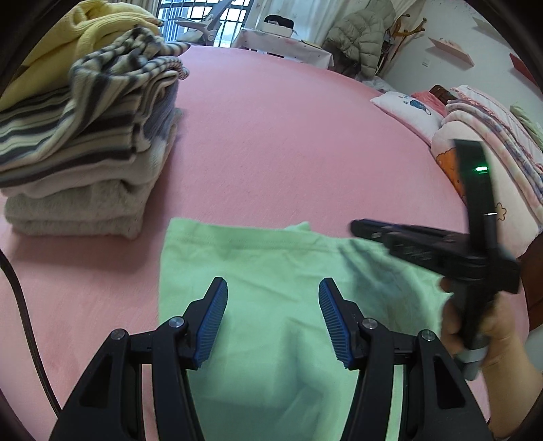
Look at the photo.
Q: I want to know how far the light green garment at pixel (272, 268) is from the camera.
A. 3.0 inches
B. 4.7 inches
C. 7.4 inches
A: C. 7.4 inches
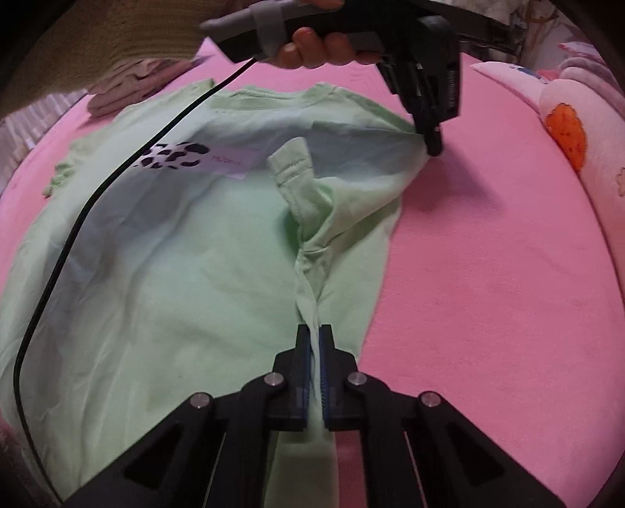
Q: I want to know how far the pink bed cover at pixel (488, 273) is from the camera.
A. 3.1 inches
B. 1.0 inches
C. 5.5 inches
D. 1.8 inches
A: C. 5.5 inches
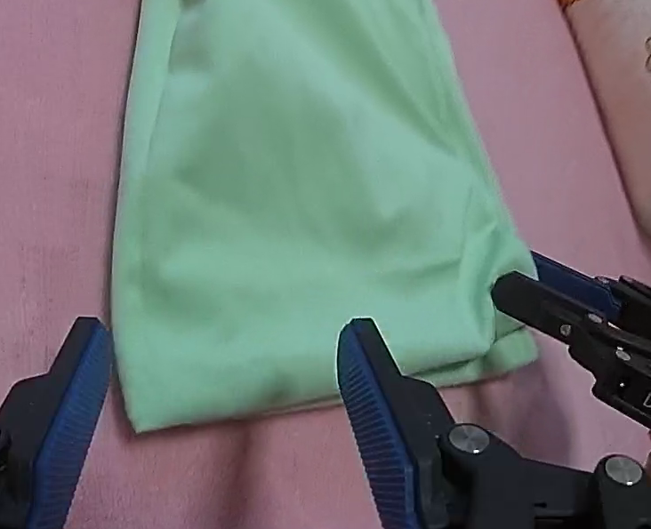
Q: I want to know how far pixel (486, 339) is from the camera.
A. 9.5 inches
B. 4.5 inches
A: A. 9.5 inches
